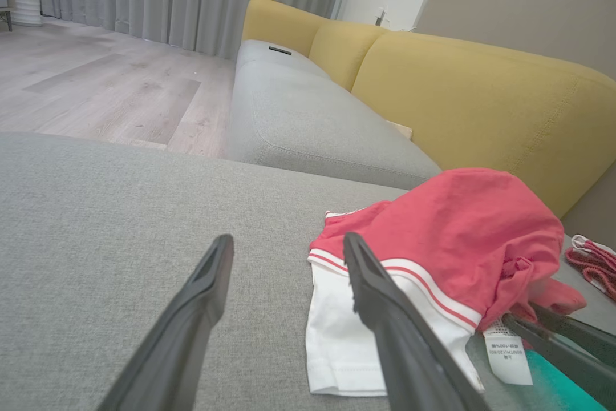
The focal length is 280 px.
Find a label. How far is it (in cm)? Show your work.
Position in the image: (505, 350)
Opposite edges: (489, 359), (523, 349)
Span in pixels = √((523 - 489)² + (359 - 349)²) = 35 px
Actual span ≈ 2.5 cm
Depth = focal length · actual span / span in pixels = 280 · 2.5 / 35 = 20.0 cm
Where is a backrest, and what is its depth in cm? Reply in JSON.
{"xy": [515, 112], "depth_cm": 64.6}
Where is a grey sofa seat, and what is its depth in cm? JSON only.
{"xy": [72, 224], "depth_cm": 22.0}
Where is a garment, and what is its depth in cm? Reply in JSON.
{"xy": [465, 237], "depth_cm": 25.2}
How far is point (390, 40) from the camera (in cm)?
127.3
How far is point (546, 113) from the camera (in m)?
0.594
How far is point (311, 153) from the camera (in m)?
0.618
